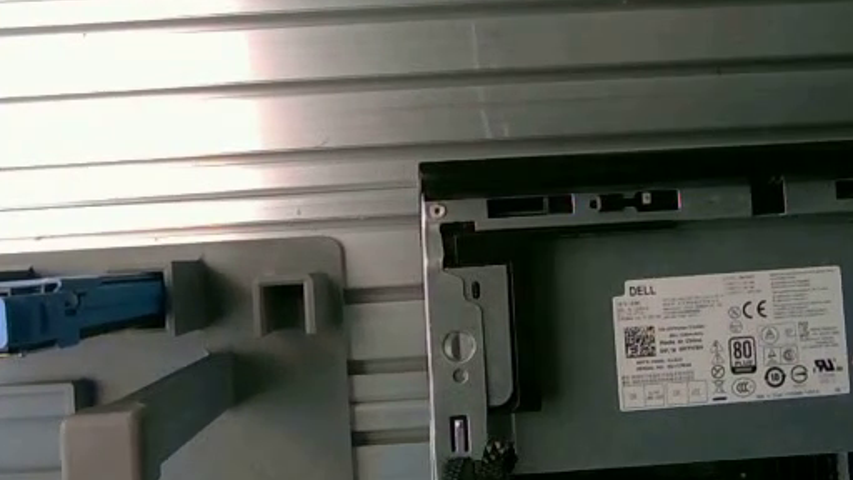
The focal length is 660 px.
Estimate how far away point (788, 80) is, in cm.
37.7
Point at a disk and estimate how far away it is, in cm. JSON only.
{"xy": [2, 317], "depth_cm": 20.3}
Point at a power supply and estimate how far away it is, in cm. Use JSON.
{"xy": [685, 355], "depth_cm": 21.5}
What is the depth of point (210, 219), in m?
0.37
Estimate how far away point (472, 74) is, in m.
0.37
